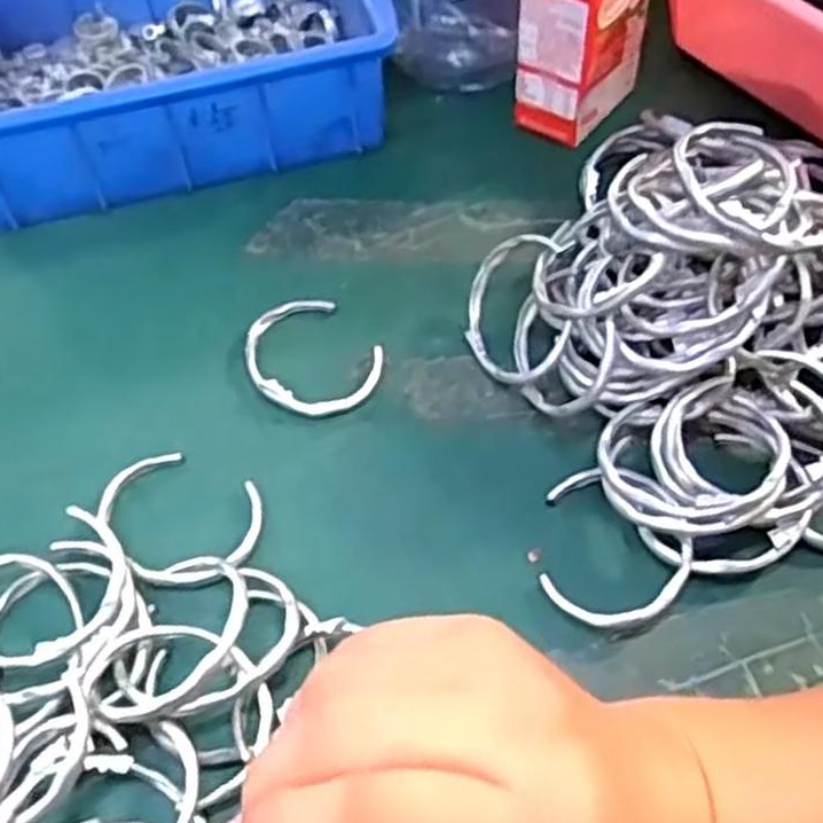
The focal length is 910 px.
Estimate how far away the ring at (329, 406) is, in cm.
41.6
